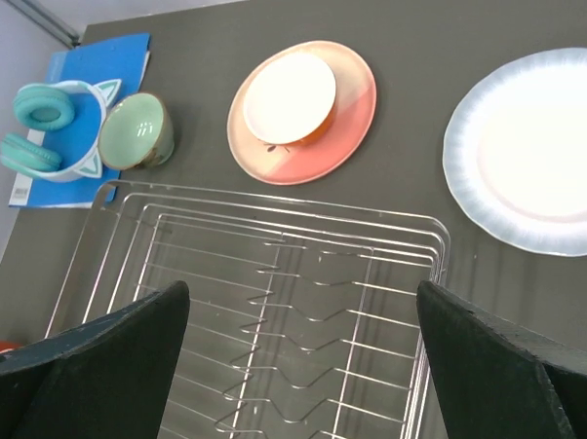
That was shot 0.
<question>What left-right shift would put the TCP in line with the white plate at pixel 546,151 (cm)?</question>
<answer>right by 23.6 cm</answer>
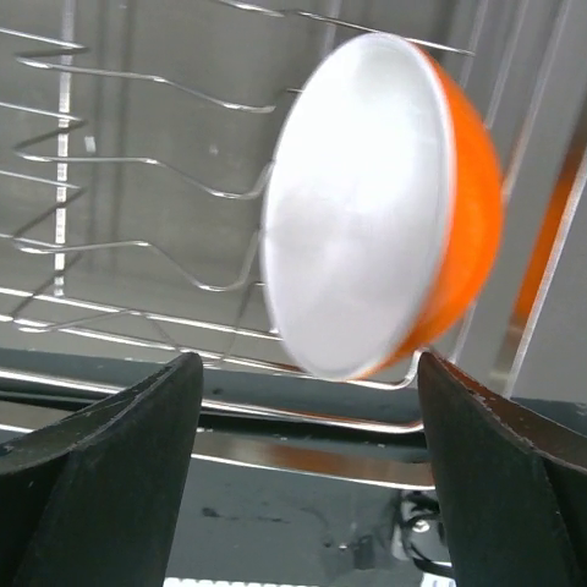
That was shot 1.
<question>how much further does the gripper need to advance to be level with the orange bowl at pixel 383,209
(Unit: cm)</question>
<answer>roughly 3.7 cm</answer>
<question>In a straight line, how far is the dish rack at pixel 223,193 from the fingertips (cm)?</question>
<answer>roughly 13.1 cm</answer>
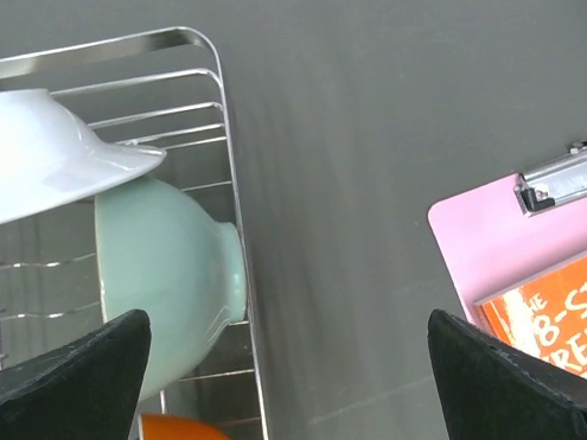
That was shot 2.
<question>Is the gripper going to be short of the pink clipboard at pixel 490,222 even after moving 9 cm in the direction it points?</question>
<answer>yes</answer>
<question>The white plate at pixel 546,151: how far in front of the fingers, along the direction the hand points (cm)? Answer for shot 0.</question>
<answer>roughly 22.3 cm</answer>
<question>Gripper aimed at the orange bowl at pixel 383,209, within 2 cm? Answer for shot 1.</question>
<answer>no</answer>
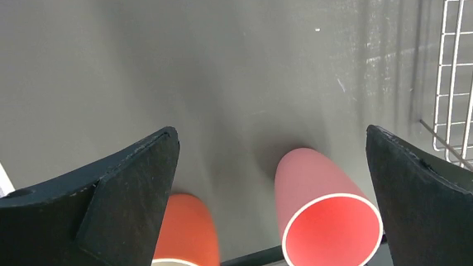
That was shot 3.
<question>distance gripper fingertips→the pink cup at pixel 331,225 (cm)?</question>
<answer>roughly 18.0 cm</answer>
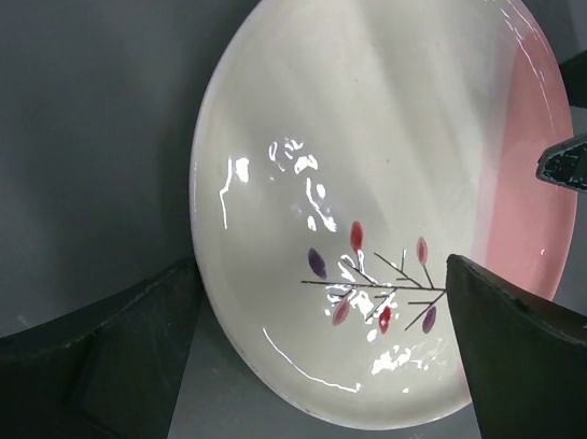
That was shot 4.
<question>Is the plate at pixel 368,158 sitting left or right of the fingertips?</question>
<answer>right</answer>
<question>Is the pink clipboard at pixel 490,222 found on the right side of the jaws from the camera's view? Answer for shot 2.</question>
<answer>yes</answer>
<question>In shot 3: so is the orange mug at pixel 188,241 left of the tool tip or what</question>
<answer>yes</answer>
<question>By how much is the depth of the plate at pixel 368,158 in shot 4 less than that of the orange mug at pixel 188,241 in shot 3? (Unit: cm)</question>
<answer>8.5 cm</answer>
